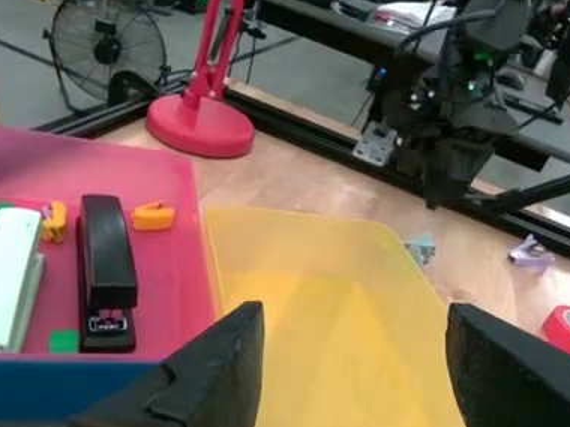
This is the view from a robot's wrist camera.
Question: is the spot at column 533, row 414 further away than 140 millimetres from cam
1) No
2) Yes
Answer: 1)

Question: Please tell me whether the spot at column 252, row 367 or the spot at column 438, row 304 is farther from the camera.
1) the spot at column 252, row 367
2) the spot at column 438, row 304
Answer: 2)

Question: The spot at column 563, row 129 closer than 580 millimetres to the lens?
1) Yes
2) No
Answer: 2)

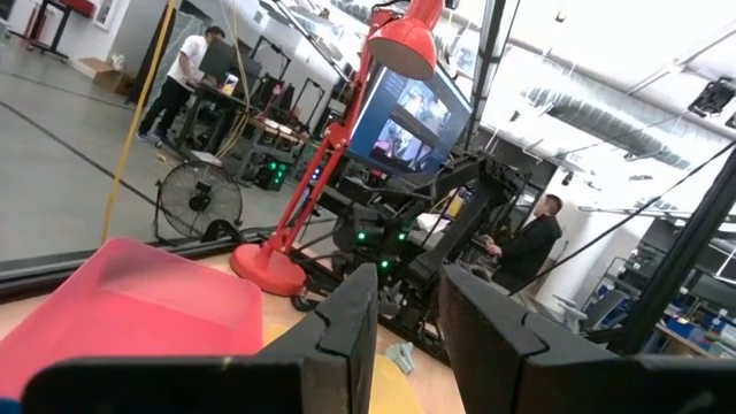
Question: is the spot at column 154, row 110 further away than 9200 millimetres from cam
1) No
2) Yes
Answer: 1)

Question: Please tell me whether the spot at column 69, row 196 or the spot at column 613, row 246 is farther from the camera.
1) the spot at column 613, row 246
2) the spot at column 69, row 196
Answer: 1)

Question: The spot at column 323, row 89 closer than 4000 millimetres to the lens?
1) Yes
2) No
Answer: 2)

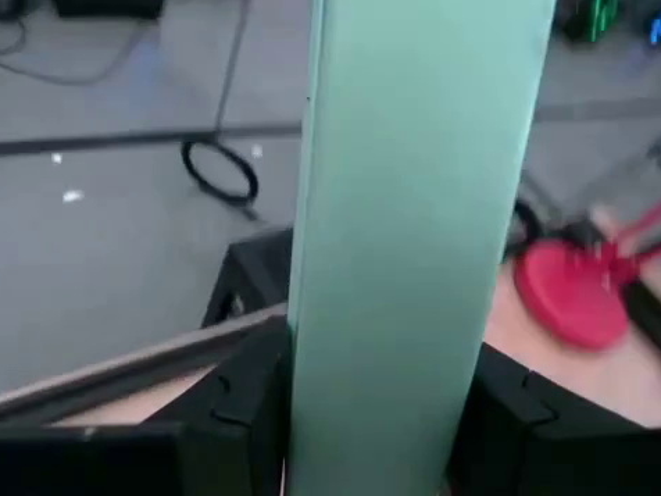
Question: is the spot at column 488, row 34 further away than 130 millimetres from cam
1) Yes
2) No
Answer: 2)

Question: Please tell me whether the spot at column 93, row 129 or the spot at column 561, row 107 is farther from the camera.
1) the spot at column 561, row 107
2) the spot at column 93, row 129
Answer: 1)

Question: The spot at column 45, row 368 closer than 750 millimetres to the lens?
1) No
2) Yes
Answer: 1)

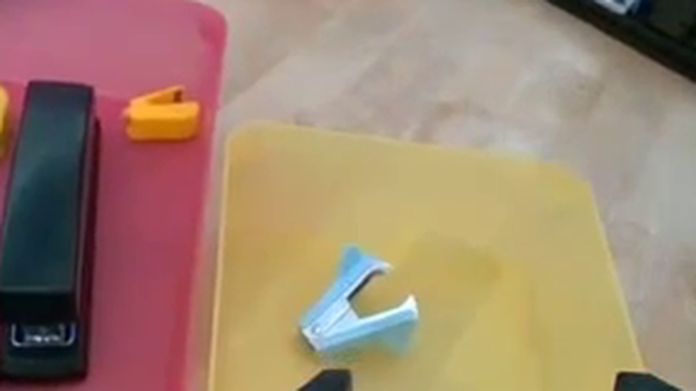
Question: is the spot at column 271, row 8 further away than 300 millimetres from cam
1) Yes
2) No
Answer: 1)

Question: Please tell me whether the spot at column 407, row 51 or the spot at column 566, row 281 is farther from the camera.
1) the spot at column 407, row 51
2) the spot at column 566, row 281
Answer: 1)

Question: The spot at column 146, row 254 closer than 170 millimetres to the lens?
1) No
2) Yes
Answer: 1)

